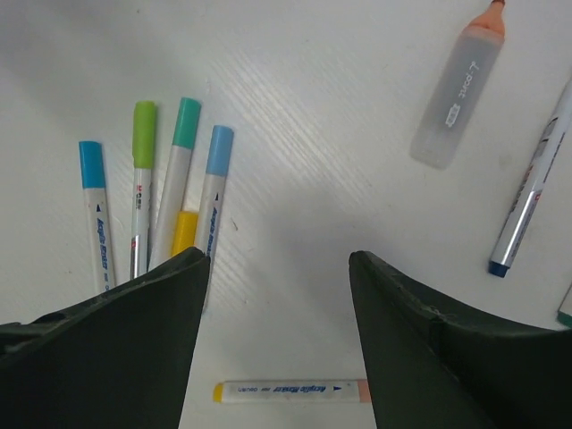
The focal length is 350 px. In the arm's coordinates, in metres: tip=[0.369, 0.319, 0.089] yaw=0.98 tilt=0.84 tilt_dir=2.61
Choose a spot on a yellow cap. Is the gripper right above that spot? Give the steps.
Yellow cap: at (185, 230)
Going straight down, the gripper lands at: (287, 238)
Error right in the picture: about -0.063 m
Error up in the picture: about 0.005 m
Picture right, in the arm's axes = (cos(yaw), sin(yaw)) = (cos(0.98), sin(0.98)) = (0.557, 0.830)
Picture up, in the arm's axes = (-sin(yaw), cos(yaw)) = (-0.830, 0.557)
Move = error right * picture right + error up * picture up = -0.063 * (0.557, 0.830) + 0.005 * (-0.830, 0.557) = (-0.039, -0.050) m
Target = tip + move = (0.369, 0.319) + (-0.039, -0.050) = (0.330, 0.269) m
Distance to move = sqrt((-0.039)^2 + (-0.050)^2) = 0.063 m
Lined up (within 0.02 m)? 0.063 >= 0.02, so no
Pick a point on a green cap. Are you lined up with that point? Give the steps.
Green cap: at (146, 111)
Going straight down, the gripper lands at: (287, 238)
Error right in the picture: about -0.088 m
Error up in the picture: about 0.079 m
Picture right, in the arm's axes = (cos(yaw), sin(yaw)) = (cos(0.98), sin(0.98)) = (0.557, 0.830)
Picture up, in the arm's axes = (-sin(yaw), cos(yaw)) = (-0.830, 0.557)
Move = error right * picture right + error up * picture up = -0.088 * (0.557, 0.830) + 0.079 * (-0.830, 0.557) = (-0.115, -0.029) m
Target = tip + move = (0.369, 0.319) + (-0.115, -0.029) = (0.254, 0.290) m
Distance to move = sqrt((-0.115)^2 + (-0.029)^2) = 0.119 m
Lined up (within 0.02 m)? 0.119 >= 0.02, so no
